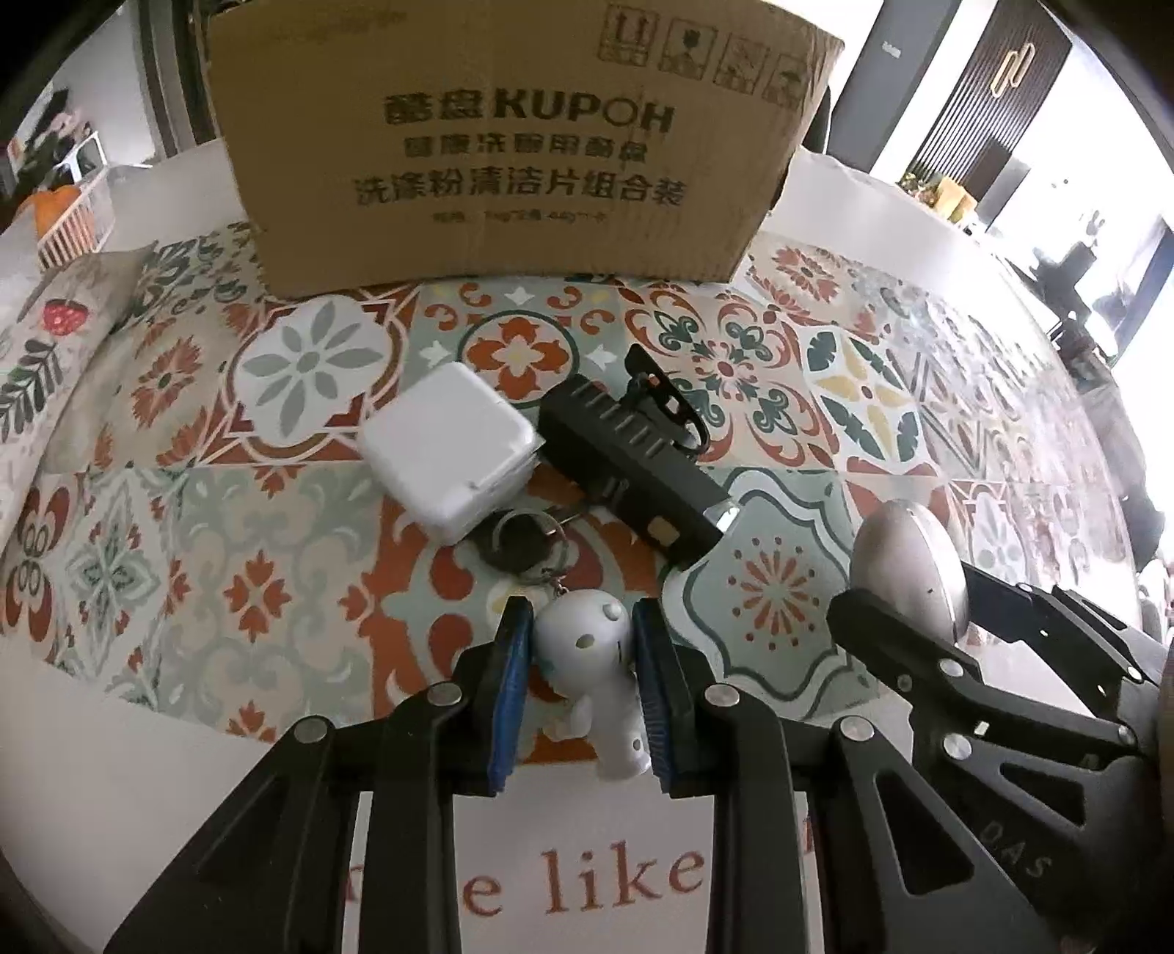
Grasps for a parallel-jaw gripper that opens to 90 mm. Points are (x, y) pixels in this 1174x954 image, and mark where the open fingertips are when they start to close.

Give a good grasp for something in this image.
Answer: [[322, 517], [500, 360]]

